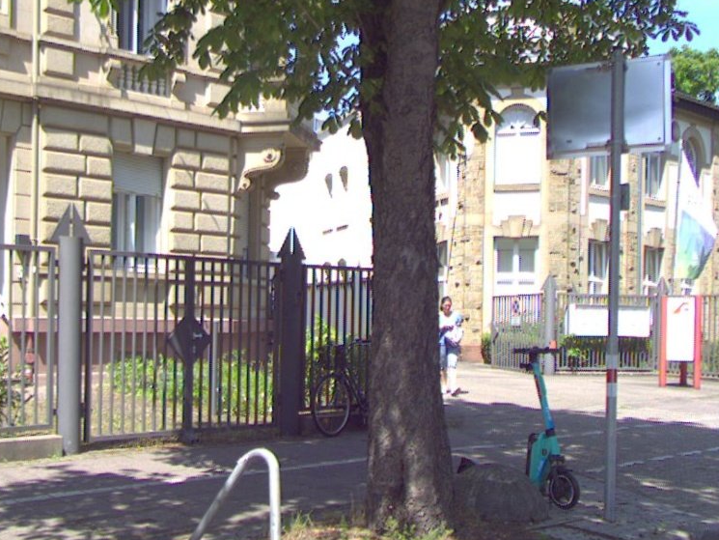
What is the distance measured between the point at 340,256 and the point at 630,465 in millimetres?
28584

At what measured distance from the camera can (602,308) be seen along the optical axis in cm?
2274

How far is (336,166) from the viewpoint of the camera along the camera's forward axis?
39007 millimetres

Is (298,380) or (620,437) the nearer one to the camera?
(298,380)

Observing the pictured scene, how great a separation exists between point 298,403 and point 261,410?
74.5 inches

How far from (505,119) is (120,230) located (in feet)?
37.2

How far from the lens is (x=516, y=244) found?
88.7 ft

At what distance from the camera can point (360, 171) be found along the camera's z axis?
3595 centimetres

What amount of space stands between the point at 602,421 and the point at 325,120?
7.95 metres

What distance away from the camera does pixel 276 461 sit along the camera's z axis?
908 cm

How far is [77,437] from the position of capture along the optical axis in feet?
29.5

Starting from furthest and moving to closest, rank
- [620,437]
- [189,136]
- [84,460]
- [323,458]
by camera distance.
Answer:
1. [189,136]
2. [620,437]
3. [323,458]
4. [84,460]

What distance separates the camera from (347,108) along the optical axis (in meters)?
6.77

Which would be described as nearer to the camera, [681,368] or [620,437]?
[620,437]

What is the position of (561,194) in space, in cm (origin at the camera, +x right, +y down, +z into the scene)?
(525, -190, 2640)

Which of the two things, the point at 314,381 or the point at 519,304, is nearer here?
the point at 314,381

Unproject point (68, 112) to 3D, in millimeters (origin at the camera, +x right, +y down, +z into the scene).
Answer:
(-4782, -2492, 15345)

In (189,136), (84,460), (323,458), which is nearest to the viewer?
(84,460)

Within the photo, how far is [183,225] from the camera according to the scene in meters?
17.0

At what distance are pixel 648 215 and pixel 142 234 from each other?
17465 millimetres

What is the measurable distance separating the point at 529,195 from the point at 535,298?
2670mm

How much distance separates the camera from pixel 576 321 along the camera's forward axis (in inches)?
888

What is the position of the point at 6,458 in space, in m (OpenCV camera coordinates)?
(-3.21, 1.64, 8.35)
